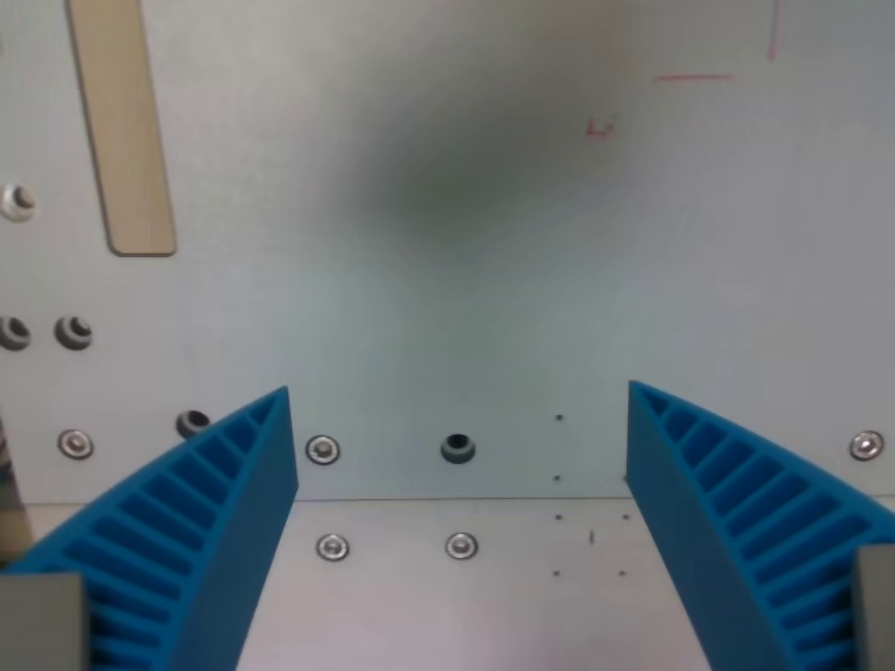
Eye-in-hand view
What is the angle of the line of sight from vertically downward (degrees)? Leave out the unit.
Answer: 22
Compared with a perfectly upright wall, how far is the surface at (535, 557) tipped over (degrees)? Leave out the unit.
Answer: 90
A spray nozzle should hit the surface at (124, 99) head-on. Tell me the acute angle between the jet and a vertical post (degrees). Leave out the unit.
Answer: 1
